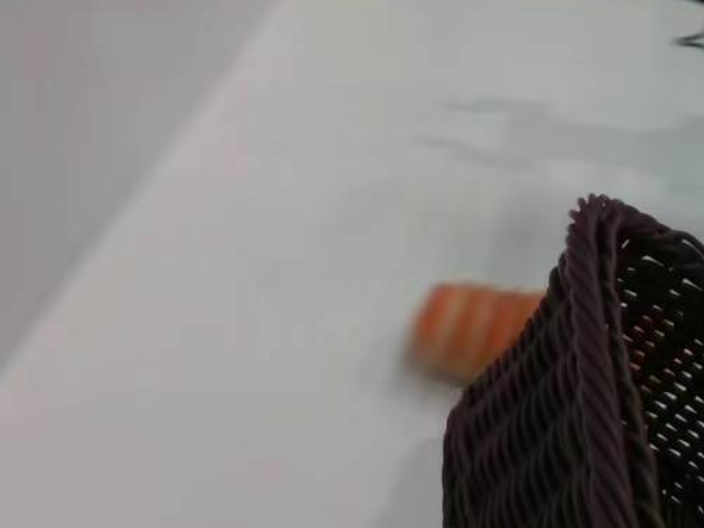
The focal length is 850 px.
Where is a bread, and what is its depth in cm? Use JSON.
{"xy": [462, 324], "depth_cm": 55.6}
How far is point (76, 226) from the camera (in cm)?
67.2
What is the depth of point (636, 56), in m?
0.89
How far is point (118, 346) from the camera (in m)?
0.61
